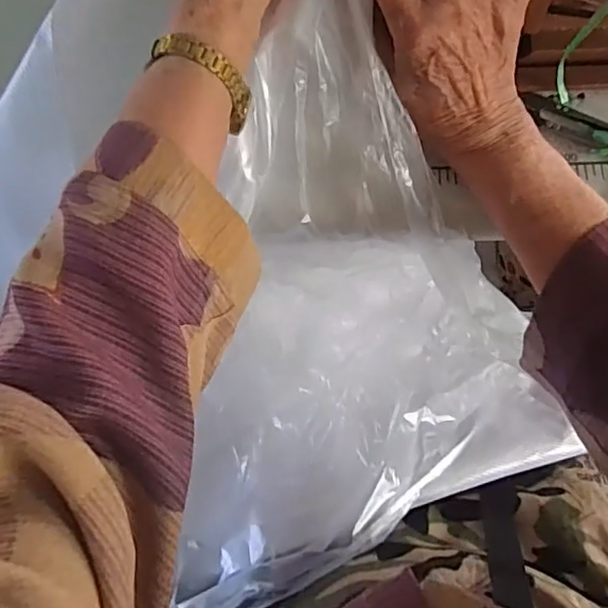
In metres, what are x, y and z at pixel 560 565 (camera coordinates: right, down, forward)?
(0.203, 0.201, 0.493)

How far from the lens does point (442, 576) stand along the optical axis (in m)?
0.43

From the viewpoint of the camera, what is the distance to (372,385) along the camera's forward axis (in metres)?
0.45

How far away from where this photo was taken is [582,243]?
310 mm

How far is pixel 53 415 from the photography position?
0.23m

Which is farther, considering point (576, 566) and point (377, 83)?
point (576, 566)

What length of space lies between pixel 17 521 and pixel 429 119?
26.5 cm

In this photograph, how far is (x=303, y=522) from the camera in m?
0.47

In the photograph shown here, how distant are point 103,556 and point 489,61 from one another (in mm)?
288

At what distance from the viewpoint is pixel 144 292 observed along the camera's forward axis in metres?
0.25

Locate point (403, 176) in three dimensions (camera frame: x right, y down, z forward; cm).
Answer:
(5.9, -7.7, 34.5)

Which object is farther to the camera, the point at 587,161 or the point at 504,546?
the point at 504,546

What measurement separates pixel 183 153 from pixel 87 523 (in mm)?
150

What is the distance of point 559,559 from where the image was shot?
49.4cm

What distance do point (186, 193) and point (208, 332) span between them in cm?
7.7

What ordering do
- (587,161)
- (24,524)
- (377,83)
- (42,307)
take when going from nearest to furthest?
(24,524) < (42,307) < (377,83) < (587,161)

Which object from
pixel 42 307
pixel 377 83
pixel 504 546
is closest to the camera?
pixel 42 307

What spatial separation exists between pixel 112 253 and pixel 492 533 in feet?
1.18

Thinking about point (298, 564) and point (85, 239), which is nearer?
point (85, 239)

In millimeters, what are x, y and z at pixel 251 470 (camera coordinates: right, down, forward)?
(-38, 123, 486)

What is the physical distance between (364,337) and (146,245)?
0.23 metres

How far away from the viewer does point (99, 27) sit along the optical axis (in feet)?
1.20

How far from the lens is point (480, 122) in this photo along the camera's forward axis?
1.056 feet
